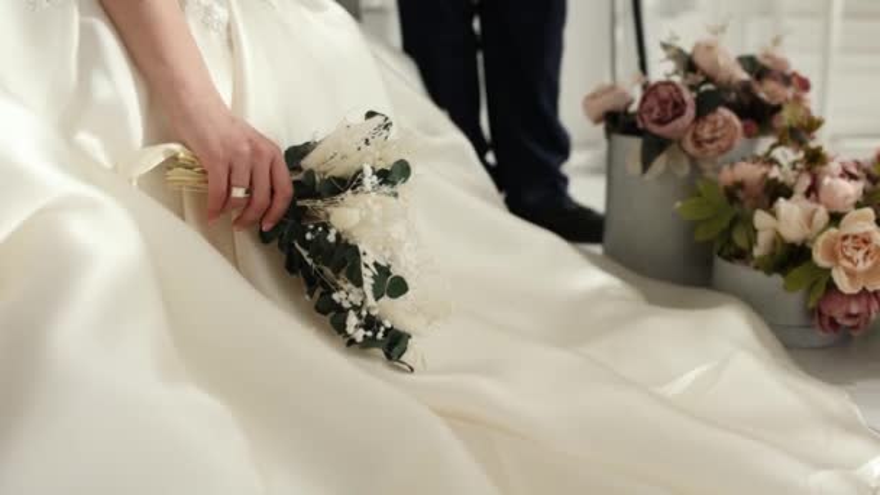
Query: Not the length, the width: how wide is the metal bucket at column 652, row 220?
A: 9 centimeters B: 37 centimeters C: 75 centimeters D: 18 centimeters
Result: D
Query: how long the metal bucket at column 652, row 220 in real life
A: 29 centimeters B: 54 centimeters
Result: A
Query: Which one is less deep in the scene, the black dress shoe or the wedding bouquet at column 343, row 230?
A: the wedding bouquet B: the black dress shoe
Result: A
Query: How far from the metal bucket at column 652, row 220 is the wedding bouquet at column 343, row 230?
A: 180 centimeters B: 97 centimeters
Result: B
